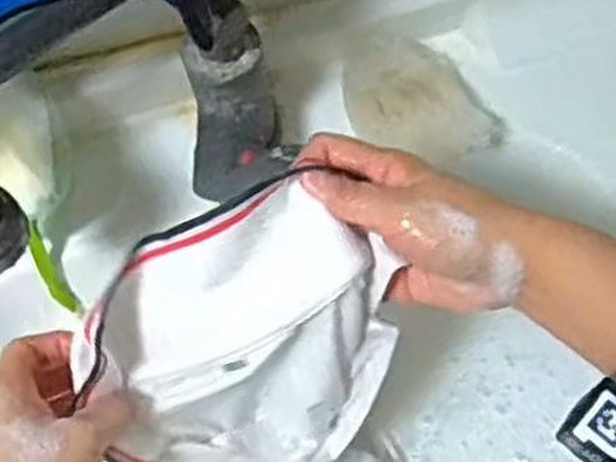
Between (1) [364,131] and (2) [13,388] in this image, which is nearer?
(2) [13,388]

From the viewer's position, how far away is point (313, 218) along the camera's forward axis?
43.8 centimetres

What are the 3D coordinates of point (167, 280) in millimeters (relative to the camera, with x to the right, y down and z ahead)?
(-68, 25, 456)

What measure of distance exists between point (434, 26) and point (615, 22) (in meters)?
0.14

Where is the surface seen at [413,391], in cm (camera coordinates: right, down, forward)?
(7.6, 11.5, 64.9)

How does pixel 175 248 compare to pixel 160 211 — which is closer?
pixel 175 248

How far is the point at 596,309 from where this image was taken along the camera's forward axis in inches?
16.13

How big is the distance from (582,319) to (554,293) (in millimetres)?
17

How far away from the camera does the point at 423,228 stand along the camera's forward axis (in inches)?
16.35

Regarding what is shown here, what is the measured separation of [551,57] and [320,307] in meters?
0.35

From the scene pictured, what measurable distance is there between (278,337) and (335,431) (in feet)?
0.37

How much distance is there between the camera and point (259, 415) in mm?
539

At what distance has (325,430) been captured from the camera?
1.791ft

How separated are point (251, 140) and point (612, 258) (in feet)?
0.82

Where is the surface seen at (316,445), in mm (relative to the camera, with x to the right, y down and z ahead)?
(6, 129, 547)

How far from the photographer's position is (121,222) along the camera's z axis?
63.2 centimetres

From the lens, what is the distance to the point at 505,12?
69.4 centimetres

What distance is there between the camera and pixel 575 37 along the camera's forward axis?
691mm

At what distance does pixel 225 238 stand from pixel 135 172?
8.87 inches

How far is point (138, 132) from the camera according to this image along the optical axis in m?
0.68
